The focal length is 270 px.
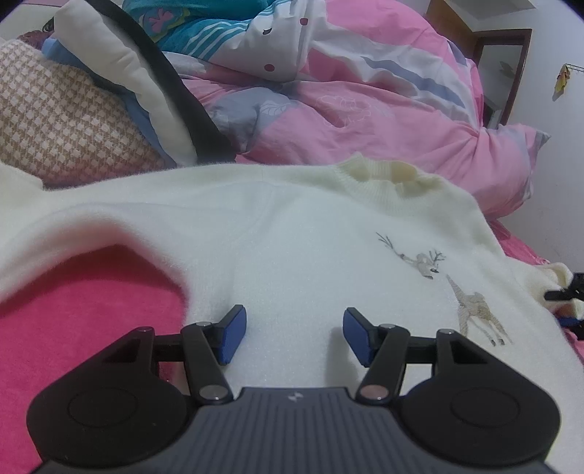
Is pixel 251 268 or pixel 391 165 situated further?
pixel 391 165

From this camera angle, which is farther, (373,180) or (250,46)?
(250,46)

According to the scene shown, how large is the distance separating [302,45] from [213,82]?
0.195m

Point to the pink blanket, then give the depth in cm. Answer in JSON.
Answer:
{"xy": [73, 317], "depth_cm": 11.9}

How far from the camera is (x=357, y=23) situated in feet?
1.340

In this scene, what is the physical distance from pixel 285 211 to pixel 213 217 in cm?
7.5

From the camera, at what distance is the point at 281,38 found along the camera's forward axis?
0.417 meters

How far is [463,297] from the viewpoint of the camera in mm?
231

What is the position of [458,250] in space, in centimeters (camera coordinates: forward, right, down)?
(31.1, 21.6, -0.5)

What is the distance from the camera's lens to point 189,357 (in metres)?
0.076

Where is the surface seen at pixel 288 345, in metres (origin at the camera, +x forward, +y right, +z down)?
(0.148, -0.002, 0.051)

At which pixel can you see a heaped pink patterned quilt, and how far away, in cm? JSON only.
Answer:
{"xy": [365, 102], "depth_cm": 45.0}

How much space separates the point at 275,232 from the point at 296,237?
2.0 centimetres

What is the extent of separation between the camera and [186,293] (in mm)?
149

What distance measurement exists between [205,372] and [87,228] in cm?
11.7

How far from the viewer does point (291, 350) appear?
5.71 inches

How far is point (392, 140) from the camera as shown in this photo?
16.53 inches

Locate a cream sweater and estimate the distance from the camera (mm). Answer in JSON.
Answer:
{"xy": [292, 233], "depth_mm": 238}

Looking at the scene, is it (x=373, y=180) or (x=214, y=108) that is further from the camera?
(x=214, y=108)

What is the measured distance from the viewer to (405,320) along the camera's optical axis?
0.617 ft

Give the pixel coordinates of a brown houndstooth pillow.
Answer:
(54, 120)
